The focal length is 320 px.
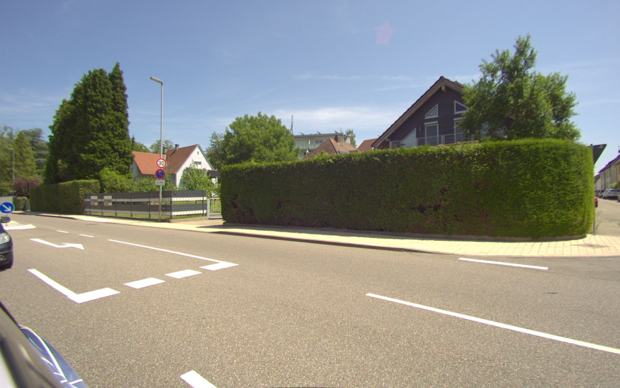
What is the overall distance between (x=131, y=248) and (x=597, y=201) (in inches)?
583

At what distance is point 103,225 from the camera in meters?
18.5

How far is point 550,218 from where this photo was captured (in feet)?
30.5

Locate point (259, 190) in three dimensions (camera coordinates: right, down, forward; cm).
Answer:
(-194, -10, 1360)

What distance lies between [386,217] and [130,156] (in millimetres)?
30621

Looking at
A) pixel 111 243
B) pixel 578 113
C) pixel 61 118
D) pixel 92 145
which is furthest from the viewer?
pixel 61 118

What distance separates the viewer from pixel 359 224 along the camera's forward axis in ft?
35.5

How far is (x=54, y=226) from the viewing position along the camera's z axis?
60.8ft

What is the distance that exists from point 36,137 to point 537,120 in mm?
88332

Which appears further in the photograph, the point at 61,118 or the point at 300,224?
the point at 61,118

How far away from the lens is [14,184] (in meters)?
43.5

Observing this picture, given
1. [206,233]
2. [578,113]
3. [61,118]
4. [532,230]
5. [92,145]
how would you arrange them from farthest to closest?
[61,118] > [92,145] > [578,113] > [206,233] > [532,230]

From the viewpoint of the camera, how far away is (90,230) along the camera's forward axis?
1554cm

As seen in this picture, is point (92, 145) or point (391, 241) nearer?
point (391, 241)

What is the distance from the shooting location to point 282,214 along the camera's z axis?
42.1ft

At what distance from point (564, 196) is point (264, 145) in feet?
163

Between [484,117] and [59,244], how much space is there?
17680 millimetres

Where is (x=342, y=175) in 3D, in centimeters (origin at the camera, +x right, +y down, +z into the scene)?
(129, -59, 1112)

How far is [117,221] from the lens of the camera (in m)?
20.9

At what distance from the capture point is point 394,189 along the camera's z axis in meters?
10.1

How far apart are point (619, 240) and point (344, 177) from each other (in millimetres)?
9165

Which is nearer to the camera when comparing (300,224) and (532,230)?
(532,230)

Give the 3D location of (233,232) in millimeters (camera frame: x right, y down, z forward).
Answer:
(-2736, 1494, 12334)
